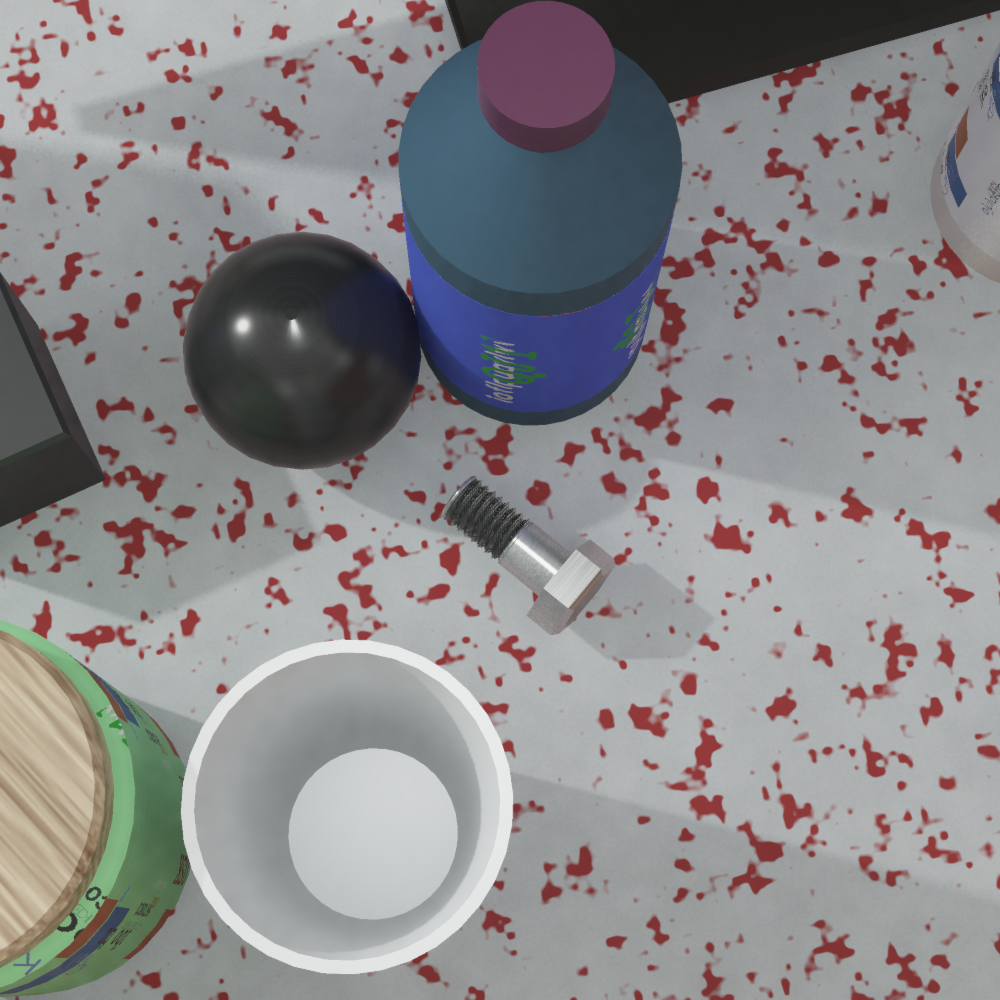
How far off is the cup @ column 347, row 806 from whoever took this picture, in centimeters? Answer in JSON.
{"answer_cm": 56.5}

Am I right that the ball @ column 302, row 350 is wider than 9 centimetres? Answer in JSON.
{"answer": false}

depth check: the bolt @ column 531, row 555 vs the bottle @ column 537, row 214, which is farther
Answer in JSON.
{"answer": "bolt"}

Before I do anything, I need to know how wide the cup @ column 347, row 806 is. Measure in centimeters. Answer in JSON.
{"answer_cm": 7.6}

